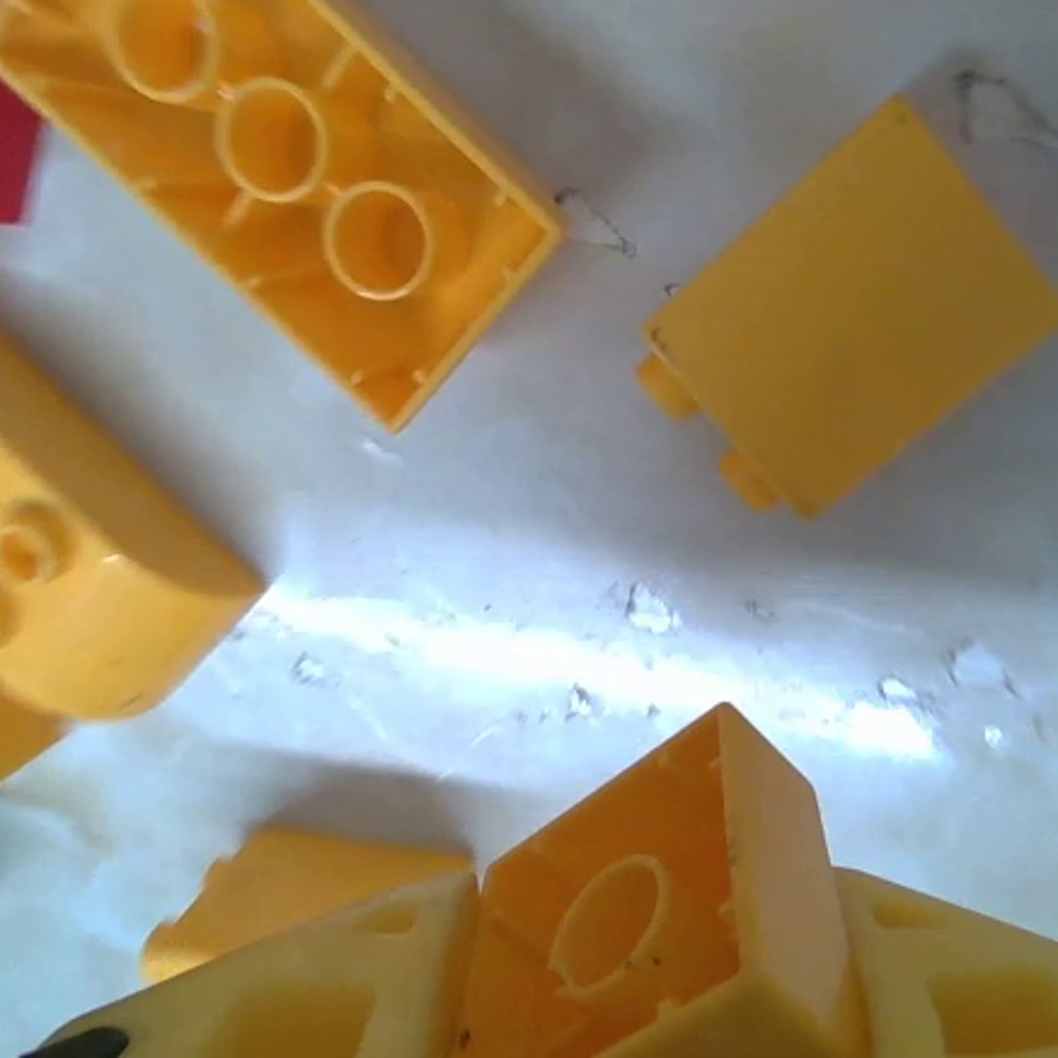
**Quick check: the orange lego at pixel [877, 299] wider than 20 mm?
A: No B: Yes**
B

